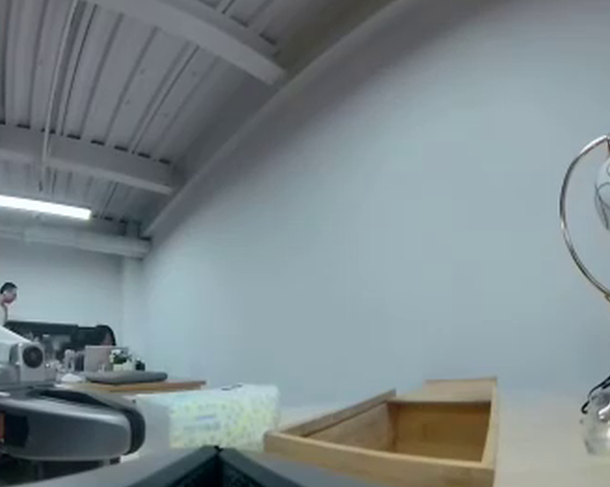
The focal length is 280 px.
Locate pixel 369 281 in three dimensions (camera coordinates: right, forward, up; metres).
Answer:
(0.316, 1.413, -0.178)

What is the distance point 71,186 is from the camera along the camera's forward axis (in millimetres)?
2743

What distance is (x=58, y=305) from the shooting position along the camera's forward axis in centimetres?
279.1

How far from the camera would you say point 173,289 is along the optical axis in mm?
2704

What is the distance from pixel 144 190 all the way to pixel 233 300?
220.6 cm

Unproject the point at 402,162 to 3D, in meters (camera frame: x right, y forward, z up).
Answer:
(0.470, 1.412, 0.390)

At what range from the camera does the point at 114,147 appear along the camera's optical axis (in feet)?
8.181

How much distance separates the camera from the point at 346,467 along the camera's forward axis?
4.43 inches

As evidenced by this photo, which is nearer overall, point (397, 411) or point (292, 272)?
point (397, 411)

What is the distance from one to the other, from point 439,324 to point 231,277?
1.481m

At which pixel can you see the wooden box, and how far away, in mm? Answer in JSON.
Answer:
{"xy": [415, 435], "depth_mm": 275}

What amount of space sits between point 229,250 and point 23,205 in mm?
2122

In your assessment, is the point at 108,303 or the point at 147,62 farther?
the point at 108,303

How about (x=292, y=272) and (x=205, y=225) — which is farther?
(x=205, y=225)

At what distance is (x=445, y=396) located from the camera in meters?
0.292

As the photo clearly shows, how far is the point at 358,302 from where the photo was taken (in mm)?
1428

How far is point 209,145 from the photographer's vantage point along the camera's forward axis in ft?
8.153

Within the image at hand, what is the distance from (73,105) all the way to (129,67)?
0.645 meters
